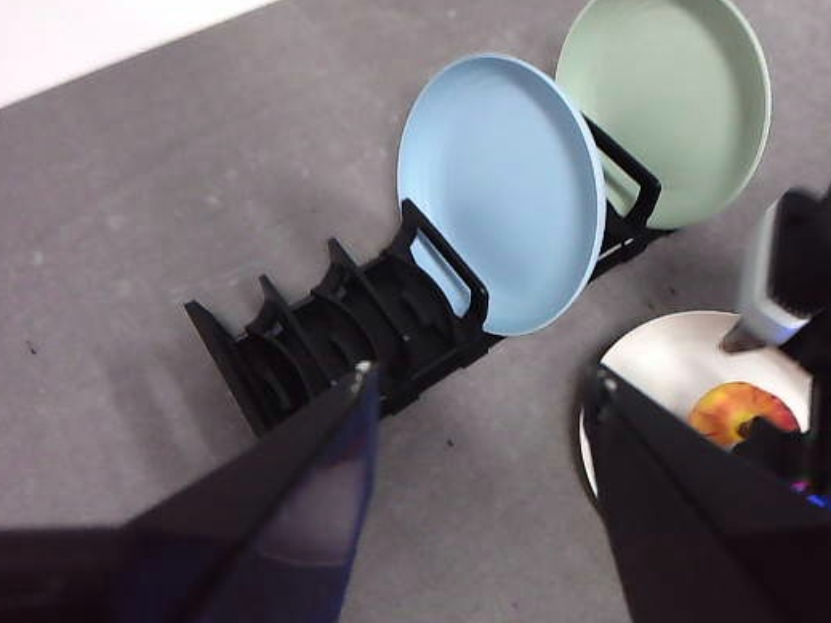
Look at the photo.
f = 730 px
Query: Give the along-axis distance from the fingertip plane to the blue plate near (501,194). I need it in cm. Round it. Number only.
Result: 40
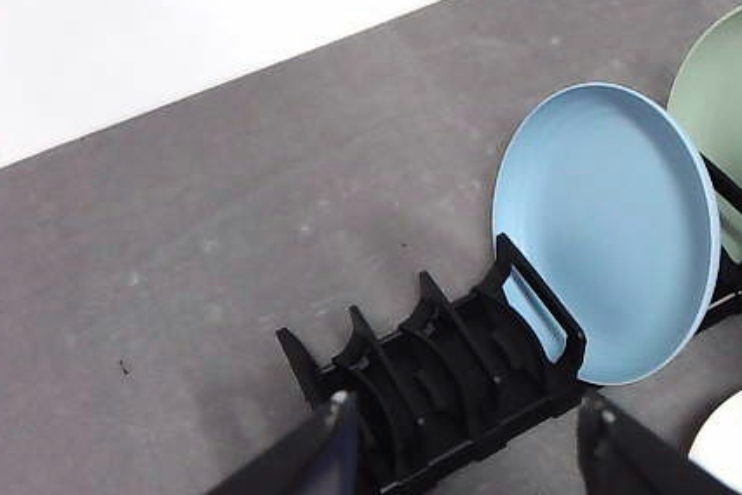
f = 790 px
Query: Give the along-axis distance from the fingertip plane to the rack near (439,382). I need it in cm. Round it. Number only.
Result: 39
